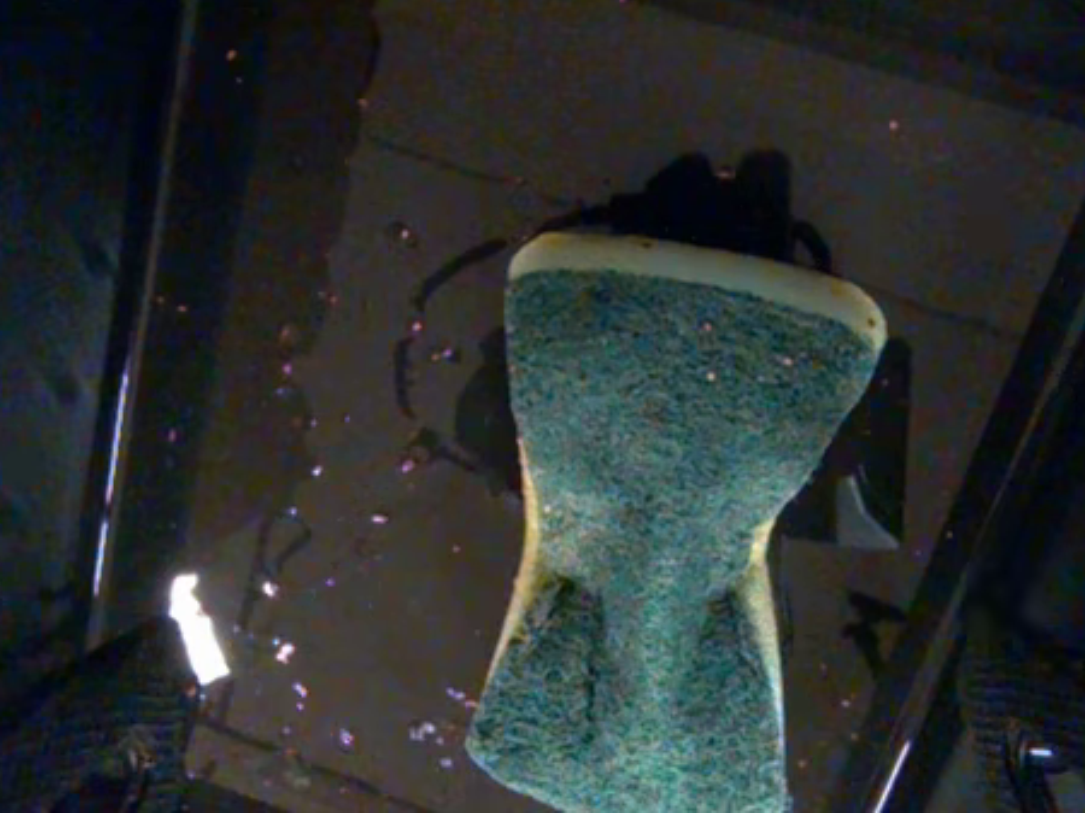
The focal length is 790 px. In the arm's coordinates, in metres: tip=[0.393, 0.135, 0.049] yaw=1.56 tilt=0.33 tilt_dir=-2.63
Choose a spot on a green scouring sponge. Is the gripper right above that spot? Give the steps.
Green scouring sponge: at (669, 500)
Spot straight below the gripper: (606, 564)
Error right in the image: about 0.010 m
Error up in the image: about 0.011 m
Image right, in the arm's axes = (cos(yaw), sin(yaw)) = (cos(1.56), sin(1.56)) = (0.011, 1.000)
Image up, in the arm's axes = (-sin(yaw), cos(yaw)) = (-1.000, 0.011)
Move = error right * image right + error up * image up = 0.010 * (0.011, 1.000) + 0.011 * (-1.000, 0.011) = (-0.011, 0.010) m
New position = tip + move = (0.393, 0.135) + (-0.011, 0.010) = (0.382, 0.145) m
Distance to move = sqrt((-0.011)^2 + 0.010^2) = 0.015 m
Lined up (within 0.02 m)? 0.015 < 0.02, so yes
